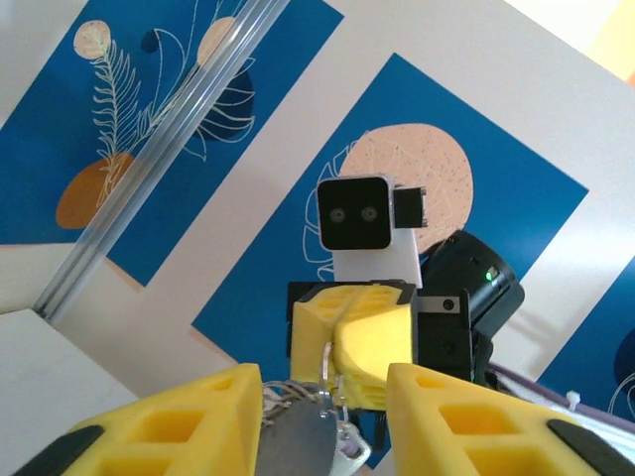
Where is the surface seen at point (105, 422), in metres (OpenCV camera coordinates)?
(-0.036, 0.031, 0.065)

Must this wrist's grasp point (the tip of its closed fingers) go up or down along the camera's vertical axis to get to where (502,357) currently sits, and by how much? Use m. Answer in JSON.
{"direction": "down", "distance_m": 0.173}

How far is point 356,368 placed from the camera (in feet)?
0.444

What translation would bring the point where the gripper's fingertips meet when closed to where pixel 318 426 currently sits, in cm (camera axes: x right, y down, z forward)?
(-0.1, 3.0, 3.9)

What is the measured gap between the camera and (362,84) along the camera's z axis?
0.695m

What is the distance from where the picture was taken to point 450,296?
0.209 m

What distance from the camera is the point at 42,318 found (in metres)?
0.667

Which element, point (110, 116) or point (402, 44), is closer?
point (110, 116)

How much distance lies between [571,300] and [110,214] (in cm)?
82.4

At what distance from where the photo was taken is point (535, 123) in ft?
2.203

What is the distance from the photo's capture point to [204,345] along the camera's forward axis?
0.712m

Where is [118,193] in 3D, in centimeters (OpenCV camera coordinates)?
(-35.9, -7.8, 69.9)

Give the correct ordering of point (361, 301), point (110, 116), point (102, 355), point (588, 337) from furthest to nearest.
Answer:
point (102, 355)
point (588, 337)
point (110, 116)
point (361, 301)

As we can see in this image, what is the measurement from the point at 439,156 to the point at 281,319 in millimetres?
403

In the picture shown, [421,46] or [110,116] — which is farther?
[421,46]

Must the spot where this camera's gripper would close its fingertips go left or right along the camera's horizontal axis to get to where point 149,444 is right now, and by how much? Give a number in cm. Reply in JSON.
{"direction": "left", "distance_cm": 2.7}

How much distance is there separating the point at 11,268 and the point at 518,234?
0.822 metres

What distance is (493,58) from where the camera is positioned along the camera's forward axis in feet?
2.226

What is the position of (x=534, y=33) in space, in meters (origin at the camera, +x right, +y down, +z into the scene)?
(0.377, -0.357, 0.674)

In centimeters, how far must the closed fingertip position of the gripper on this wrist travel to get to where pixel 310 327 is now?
5.8

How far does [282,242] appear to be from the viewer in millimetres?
704

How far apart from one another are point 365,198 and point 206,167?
22.00 inches

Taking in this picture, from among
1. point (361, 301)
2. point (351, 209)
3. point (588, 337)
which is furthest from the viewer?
point (588, 337)

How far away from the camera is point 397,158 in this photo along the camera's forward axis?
0.689 m

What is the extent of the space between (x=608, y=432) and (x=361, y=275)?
263mm

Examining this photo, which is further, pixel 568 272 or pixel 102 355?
pixel 102 355

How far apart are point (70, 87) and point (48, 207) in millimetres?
197
